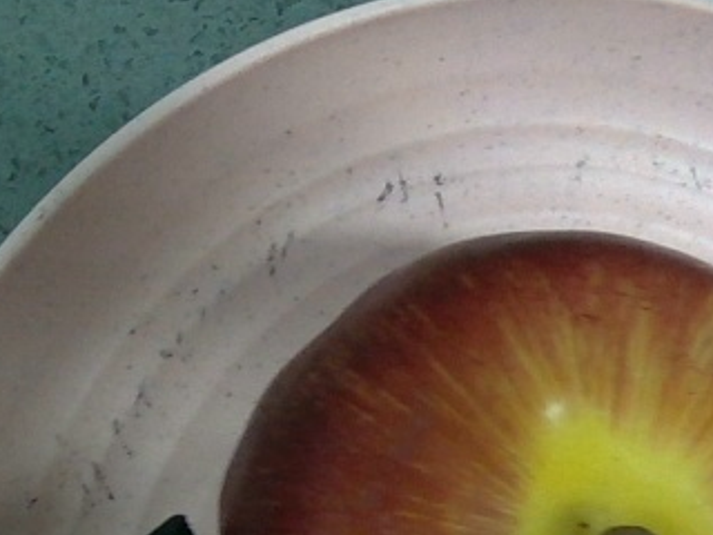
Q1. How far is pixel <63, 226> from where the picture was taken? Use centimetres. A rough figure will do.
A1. around 13 centimetres

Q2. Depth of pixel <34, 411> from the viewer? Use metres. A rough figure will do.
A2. around 0.13 metres

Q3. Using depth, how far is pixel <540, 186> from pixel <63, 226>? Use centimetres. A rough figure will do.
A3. around 8 centimetres

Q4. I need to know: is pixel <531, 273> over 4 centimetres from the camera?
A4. yes

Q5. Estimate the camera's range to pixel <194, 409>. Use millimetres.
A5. around 141 millimetres

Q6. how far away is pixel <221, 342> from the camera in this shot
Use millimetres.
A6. around 143 millimetres

